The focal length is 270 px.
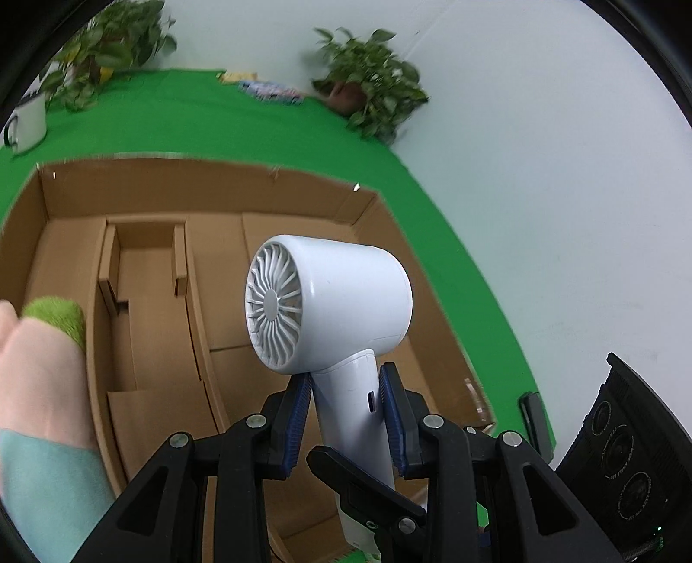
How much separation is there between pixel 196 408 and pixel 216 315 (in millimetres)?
99

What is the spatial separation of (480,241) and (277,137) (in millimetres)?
568

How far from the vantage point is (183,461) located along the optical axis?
0.177 ft

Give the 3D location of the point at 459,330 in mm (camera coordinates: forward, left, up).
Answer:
(429, -198, -53)

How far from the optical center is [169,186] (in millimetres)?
211

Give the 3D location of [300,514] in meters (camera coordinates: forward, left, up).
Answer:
(0.166, 0.038, -0.179)

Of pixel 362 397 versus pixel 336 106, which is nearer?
pixel 362 397

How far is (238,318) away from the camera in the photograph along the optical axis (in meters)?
0.232

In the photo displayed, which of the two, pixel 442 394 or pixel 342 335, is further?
pixel 442 394

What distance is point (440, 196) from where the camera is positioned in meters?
0.723

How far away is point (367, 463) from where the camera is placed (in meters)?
0.098

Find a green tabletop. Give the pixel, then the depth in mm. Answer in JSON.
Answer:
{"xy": [260, 126], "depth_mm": 467}

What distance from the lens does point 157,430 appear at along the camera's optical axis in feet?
0.389

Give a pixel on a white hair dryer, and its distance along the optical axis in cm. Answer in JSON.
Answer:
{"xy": [329, 303], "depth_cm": 8.9}

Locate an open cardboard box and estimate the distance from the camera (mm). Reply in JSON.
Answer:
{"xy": [203, 191], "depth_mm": 239}

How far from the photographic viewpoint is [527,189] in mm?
515

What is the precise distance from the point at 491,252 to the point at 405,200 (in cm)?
26.7

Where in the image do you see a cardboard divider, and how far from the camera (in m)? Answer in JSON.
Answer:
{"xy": [147, 264], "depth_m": 0.177}

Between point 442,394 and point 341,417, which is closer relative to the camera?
point 341,417

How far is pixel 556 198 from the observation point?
18.00 inches

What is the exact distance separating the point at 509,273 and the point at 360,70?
2.447 ft
